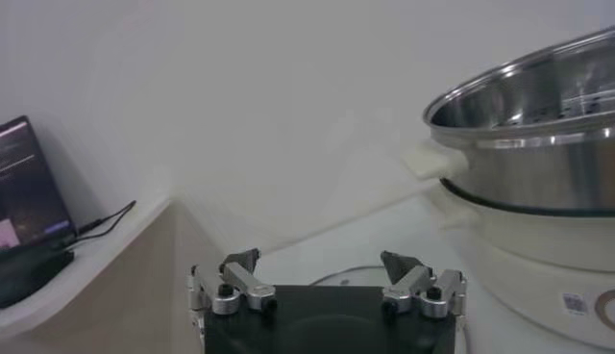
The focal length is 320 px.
**how much farther is the point at (x=241, y=181) compared to the point at (x=429, y=234)
(in centimetres)**
13.4 centimetres.

**Which has more distance from the camera: the point at (x=553, y=48) or the point at (x=79, y=15)?**
The point at (x=79, y=15).

**Find the distance between the point at (x=574, y=217) and the camera. (in centimetres)**
22.6 centimetres.

**How far from the camera would you say the point at (x=341, y=108) is, in centimetres?**
60.8 centimetres.

